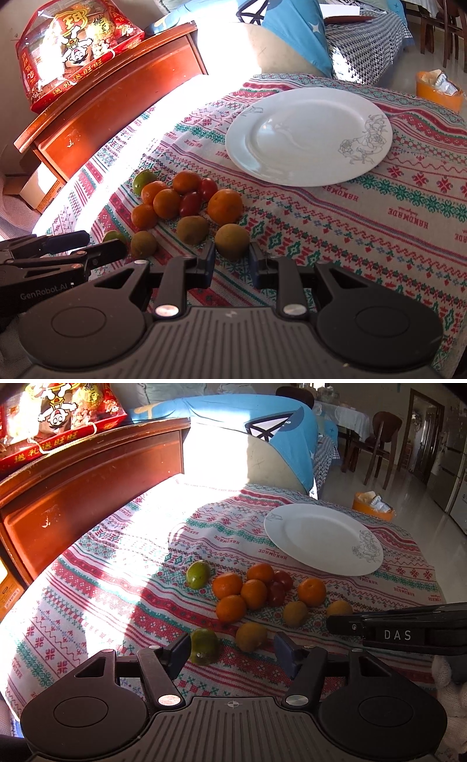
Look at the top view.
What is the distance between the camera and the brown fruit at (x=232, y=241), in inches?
5.5 in.

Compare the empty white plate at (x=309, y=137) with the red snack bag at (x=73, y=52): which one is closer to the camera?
The empty white plate.

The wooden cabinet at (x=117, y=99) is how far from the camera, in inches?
15.4 in.

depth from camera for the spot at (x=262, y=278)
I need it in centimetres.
9.1 cm.

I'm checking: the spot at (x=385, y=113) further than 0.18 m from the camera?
Yes.

